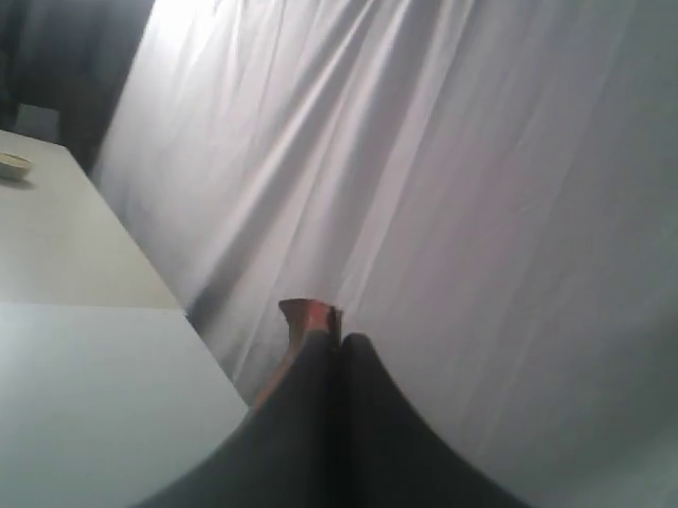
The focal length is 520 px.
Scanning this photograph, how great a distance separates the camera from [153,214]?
175.3cm

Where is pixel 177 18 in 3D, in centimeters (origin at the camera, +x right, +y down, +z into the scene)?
(-53.9, -71.8, 177.2)

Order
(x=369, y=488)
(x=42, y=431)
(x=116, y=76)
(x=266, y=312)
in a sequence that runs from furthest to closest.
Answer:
(x=116, y=76)
(x=266, y=312)
(x=42, y=431)
(x=369, y=488)

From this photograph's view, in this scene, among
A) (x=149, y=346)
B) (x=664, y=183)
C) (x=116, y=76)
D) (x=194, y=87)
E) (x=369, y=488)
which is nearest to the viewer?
(x=369, y=488)

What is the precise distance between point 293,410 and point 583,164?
70.1 cm

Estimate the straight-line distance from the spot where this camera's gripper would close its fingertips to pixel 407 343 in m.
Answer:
0.796

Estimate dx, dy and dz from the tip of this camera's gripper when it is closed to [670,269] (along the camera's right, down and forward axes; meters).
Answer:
(0.376, 0.011, 0.475)

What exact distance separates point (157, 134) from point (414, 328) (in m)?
1.274

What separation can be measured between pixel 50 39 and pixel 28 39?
0.079 metres

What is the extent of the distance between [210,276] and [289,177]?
400 mm

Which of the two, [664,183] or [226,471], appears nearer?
[226,471]

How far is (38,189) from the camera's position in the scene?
1623 millimetres

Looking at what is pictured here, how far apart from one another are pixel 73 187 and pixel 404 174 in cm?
132.8

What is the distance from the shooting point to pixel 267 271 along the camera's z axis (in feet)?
4.070

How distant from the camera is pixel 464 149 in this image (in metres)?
0.843

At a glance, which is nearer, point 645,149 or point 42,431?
point 645,149

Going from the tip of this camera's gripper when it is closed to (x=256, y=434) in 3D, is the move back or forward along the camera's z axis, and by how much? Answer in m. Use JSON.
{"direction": "back", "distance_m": 0.045}

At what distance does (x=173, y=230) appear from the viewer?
162.8 centimetres

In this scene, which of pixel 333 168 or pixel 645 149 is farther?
pixel 333 168

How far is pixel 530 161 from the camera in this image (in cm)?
75.0

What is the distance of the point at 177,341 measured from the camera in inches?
44.29

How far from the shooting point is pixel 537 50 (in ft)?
2.503

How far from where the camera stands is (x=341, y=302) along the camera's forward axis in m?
1.034

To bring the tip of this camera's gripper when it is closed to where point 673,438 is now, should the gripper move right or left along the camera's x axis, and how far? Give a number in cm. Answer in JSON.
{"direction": "right", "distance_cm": 36.5}

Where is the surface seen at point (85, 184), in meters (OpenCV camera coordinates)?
(-0.898, -0.167, 1.872)

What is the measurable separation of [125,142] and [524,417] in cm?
176.6

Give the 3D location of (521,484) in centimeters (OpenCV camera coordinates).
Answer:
(24.4, 33.6, 70.0)
